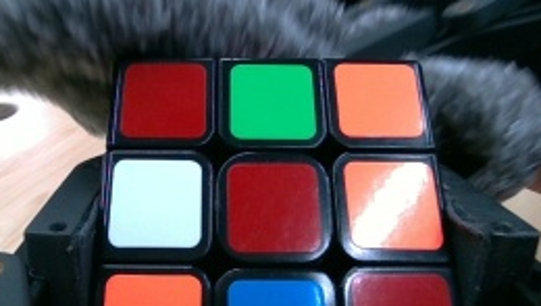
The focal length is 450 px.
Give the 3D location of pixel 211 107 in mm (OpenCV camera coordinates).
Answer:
(-12, -9, 88)

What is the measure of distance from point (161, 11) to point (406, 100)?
0.059 m

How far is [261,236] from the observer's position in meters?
0.078

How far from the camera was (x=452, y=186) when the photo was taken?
9.2cm

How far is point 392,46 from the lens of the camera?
14.2cm

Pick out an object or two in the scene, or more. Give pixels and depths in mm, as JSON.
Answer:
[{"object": "cloth", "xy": [113, 15], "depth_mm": 103}, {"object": "cube", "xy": [275, 225], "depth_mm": 80}]

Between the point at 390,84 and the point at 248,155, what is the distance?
3.2 cm

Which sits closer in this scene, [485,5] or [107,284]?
[107,284]

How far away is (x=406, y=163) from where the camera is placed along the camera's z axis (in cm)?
8.7

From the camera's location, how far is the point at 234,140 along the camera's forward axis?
8.6cm

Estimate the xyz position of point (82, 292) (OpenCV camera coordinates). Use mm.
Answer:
(-30, 23, 69)

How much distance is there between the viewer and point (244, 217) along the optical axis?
0.261ft

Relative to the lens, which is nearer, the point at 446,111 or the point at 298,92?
the point at 298,92

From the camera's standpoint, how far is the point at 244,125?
0.087 m

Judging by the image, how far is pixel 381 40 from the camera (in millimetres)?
139

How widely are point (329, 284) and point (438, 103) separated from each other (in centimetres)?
7.5
